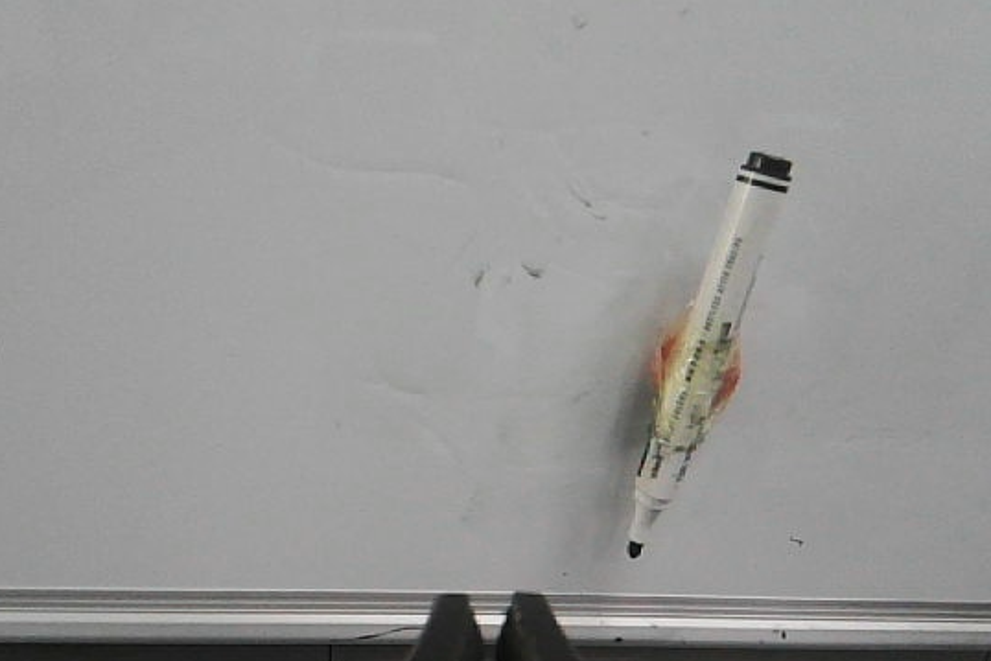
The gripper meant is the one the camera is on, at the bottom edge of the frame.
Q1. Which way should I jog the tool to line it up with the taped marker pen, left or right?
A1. That's right.

